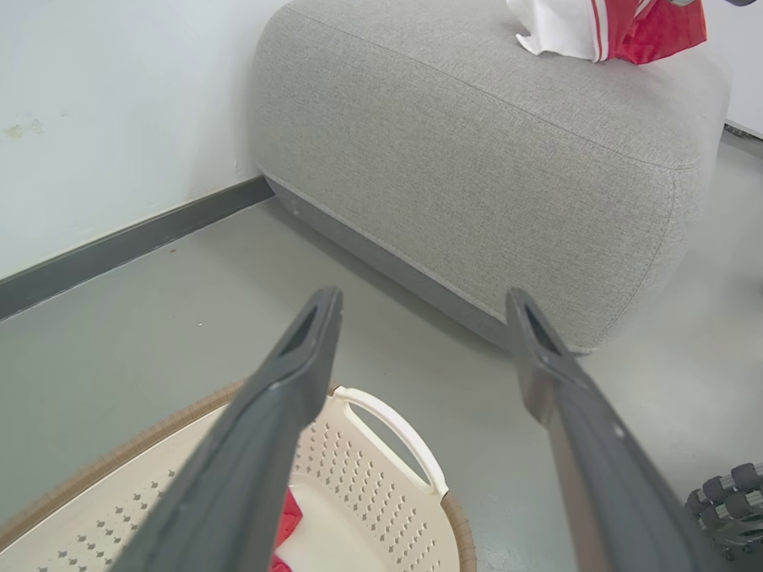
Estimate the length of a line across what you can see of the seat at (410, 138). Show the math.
Actual size ~ 51.8 cm
Edge pixels: (250, 92), (695, 222)
Size in pixels = sqrt((695 - 250)**2 + (222 - 92)**2) = 464 px
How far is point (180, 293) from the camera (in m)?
0.521
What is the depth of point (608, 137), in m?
0.350
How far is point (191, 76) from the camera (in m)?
0.482
